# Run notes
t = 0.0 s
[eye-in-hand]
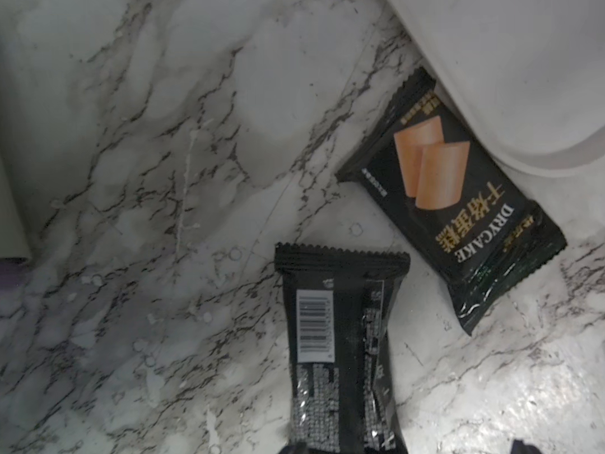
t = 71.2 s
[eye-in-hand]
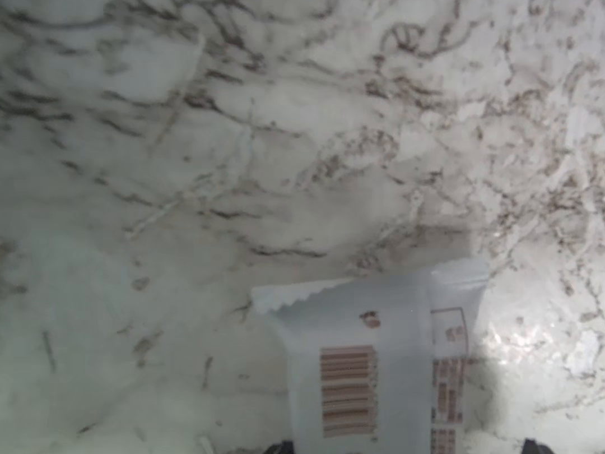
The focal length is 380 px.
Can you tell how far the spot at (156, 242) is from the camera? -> 96mm
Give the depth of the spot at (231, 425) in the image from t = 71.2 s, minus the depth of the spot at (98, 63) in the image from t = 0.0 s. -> -77mm
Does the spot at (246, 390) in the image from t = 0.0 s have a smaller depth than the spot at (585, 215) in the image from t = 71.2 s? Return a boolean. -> false
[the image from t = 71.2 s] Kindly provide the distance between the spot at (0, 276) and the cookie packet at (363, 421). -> 85mm
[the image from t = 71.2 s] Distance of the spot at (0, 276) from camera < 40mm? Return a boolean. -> false
